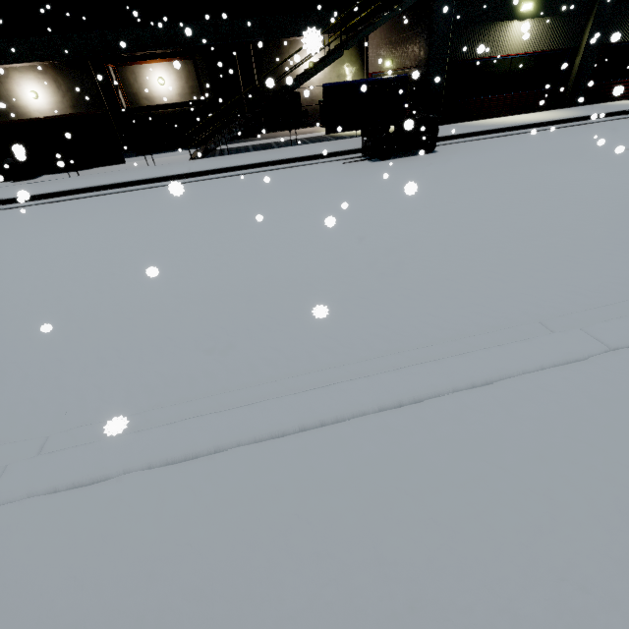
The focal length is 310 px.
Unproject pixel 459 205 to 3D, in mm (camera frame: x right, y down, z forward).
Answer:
(3149, -2359, 6832)

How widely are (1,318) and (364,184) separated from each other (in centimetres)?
835

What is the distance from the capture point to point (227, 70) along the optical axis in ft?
62.2

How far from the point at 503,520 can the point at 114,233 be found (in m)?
8.76

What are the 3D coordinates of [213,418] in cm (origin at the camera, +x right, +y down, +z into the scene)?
(-81, 84, 254)

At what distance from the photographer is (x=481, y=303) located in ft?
12.9

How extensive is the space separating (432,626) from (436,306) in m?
3.09

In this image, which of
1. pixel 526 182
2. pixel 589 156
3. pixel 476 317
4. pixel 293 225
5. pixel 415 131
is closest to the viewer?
pixel 476 317

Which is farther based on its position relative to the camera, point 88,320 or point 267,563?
point 88,320

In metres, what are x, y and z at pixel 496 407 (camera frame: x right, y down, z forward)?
(1.40, 0.71, 2.41)

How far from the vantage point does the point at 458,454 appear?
84.7 inches

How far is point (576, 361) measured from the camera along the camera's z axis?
106 inches

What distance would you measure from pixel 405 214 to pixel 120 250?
6052 mm

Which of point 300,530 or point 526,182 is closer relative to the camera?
point 300,530

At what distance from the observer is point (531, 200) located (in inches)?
264

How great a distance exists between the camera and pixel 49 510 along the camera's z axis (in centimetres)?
210

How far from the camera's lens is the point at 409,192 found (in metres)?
4.05

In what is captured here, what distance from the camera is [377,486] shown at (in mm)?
2029

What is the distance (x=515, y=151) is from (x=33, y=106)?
81.5 feet

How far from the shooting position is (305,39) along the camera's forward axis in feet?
9.03

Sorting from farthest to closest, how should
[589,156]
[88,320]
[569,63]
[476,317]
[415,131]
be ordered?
[569,63], [415,131], [589,156], [88,320], [476,317]

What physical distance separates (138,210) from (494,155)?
1123cm
